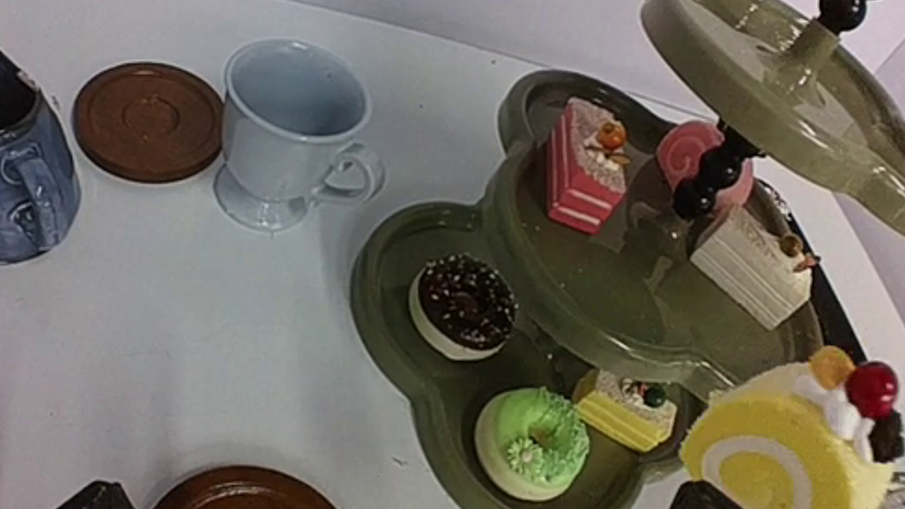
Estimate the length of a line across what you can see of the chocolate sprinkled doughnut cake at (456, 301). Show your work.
True size ≈ 6.8 cm
Endpoints: (424, 269), (502, 346)
Size in the image = √((502 − 424)² + (346 − 269)²) = 110 px
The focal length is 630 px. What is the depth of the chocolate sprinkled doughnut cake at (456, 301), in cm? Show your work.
Distance from the camera = focal length × true size ÷ size in the image = 630 × 6.8 ÷ 110 = 38.9 cm
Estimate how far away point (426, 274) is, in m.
0.387
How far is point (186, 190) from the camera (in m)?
0.396
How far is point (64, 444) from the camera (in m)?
0.263
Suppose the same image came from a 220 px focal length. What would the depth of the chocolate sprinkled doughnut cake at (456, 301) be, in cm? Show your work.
Distance from the camera = focal length × true size ÷ size in the image = 220 × 6.8 ÷ 110 = 13.6 cm
